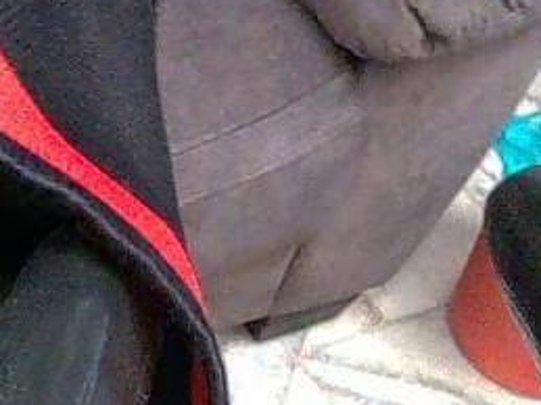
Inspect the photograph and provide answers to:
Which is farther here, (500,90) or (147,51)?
(500,90)

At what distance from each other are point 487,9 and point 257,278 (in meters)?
0.34

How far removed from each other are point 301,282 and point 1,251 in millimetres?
838

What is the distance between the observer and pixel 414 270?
1.10 metres

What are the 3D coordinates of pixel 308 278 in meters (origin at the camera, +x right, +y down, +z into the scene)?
(0.040, 0.083, 0.923)

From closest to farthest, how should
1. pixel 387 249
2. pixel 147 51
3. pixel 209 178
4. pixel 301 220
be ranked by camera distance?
pixel 147 51 < pixel 209 178 < pixel 301 220 < pixel 387 249

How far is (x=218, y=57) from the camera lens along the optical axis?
0.67 metres

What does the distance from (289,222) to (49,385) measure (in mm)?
739

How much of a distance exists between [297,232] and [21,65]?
73.7 centimetres

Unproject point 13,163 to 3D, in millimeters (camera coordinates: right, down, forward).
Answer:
(-26, -4, 82)

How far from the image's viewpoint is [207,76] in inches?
25.84

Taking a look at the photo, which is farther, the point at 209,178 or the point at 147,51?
the point at 209,178

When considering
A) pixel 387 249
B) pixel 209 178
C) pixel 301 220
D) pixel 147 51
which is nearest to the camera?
pixel 147 51

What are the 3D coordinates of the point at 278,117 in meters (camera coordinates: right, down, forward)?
(0.006, -0.069, 0.691)

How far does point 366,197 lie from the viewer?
2.832 feet

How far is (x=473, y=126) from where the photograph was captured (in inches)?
34.27

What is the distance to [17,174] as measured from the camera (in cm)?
8.2

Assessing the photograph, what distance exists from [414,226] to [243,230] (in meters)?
0.28

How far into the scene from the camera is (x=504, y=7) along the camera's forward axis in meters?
0.71

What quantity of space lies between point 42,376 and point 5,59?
4.2 cm

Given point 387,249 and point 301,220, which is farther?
point 387,249

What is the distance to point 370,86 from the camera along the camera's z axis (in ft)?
2.43

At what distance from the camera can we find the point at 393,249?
3.257 ft
